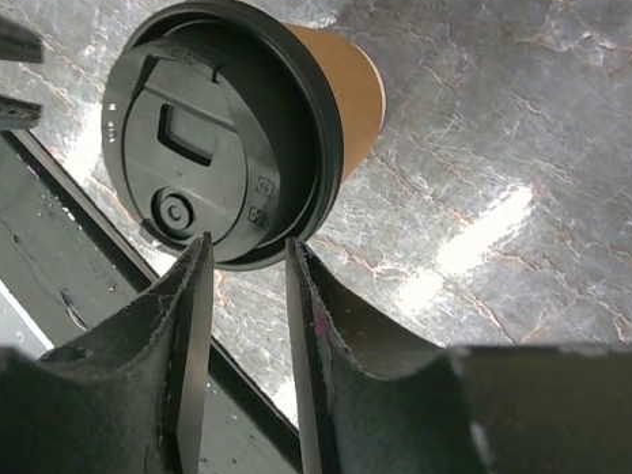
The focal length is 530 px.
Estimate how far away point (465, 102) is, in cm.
21.7
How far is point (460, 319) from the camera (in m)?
0.243
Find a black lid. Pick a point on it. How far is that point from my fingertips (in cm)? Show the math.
Where the fingertips would meet: at (248, 250), depth ≈ 14.9 cm
Black lid: at (223, 131), depth ≈ 14.7 cm
Ahead = object depth − fingertip depth = 14.7 − 14.9 = -0.2 cm
Right of the fingertips ≈ -0.7 cm
Down from the fingertips ≈ -3.3 cm
Distance = √(ahead² + right² + down²) = √((-0.2)² + (-0.7)² + (-3.3)²) = 3.4 cm
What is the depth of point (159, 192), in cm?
17.1
